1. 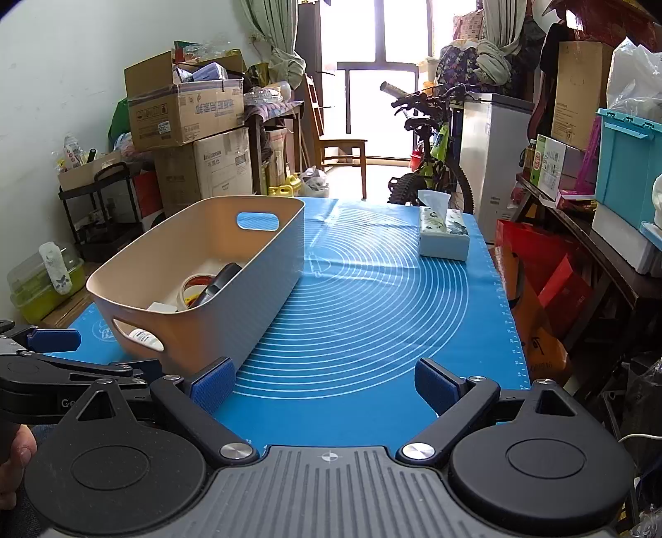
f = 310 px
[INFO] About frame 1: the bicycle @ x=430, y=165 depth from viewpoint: 110.3 centimetres
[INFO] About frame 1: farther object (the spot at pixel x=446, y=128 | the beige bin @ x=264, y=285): the spot at pixel x=446, y=128
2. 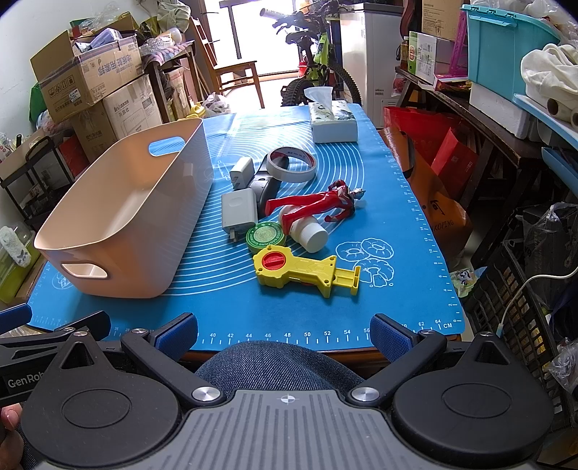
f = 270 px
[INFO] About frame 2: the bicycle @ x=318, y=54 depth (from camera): 101.4 centimetres
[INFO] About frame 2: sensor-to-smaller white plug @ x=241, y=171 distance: 42.2 centimetres
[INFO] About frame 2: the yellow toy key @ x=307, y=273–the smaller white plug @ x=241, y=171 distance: 22.8 centimetres
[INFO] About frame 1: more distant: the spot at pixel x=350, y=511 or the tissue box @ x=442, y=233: the tissue box @ x=442, y=233
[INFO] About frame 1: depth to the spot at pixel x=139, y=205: 112.0 centimetres
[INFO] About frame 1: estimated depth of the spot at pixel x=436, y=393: 10.9 centimetres
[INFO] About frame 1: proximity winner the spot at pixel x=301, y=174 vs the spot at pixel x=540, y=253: the spot at pixel x=540, y=253
